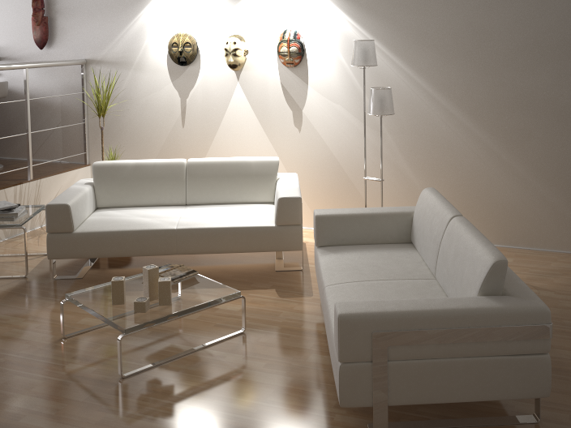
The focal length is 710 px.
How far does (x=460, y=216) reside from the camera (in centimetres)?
380

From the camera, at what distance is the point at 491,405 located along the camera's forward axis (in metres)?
3.45

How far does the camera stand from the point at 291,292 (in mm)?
4927

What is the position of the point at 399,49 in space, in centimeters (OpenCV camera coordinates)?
(93, -133, 567)

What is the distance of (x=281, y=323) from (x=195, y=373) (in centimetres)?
72

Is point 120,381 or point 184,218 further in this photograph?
point 184,218

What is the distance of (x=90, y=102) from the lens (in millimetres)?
7049

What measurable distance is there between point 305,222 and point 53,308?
235cm

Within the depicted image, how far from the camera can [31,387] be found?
380 centimetres

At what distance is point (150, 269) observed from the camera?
4.11 metres

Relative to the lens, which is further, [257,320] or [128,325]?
[257,320]

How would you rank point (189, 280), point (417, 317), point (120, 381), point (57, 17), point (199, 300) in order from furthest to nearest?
point (57, 17), point (189, 280), point (199, 300), point (120, 381), point (417, 317)

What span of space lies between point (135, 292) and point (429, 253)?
170cm

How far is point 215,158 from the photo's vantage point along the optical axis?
5706 mm

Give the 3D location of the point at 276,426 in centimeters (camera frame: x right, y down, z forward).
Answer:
(-4, 92, 336)

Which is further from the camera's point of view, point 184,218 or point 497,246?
point 497,246

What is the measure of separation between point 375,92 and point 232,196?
4.59 feet

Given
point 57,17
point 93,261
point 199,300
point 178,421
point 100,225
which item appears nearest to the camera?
point 178,421

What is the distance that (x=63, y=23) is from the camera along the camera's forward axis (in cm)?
697

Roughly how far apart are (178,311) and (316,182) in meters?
2.54

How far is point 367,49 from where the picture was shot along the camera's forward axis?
17.0 feet

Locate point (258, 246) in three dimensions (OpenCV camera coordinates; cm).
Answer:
(-19, 22, 514)

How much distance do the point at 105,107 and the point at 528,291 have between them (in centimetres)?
433
